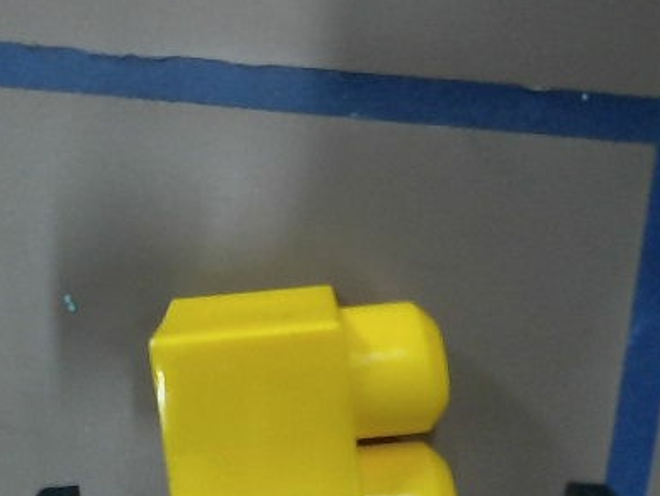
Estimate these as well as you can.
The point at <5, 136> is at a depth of sixteen centimetres.
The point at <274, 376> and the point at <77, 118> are seven centimetres apart.
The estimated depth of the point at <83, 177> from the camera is sixteen centimetres.
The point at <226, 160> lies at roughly sixteen centimetres from the camera.
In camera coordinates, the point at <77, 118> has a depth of sixteen centimetres.
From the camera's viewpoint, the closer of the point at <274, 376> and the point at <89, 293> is the point at <274, 376>.
